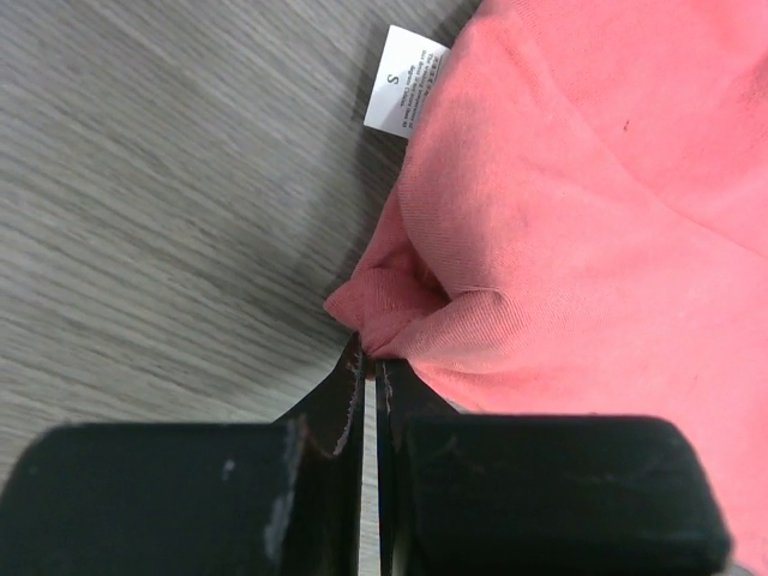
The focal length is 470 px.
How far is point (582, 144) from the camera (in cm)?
16.0
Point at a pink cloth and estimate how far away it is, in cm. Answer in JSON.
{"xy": [567, 257], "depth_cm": 15.4}
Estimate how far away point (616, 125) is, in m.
0.167
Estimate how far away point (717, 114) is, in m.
0.187
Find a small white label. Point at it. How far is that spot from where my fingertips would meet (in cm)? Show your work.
Where the fingertips would meet: at (374, 348), depth ≈ 14.9 cm
Small white label: at (412, 63), depth ≈ 13.3 cm
Ahead = object depth − fingertip depth = 13.3 − 14.9 = -1.6 cm
Right of the fingertips ≈ 1.1 cm
Down from the fingertips ≈ -8.3 cm
Total distance = √(ahead² + right² + down²) = √((-1.6)² + 1.1² + (-8.3)²) = 8.5 cm
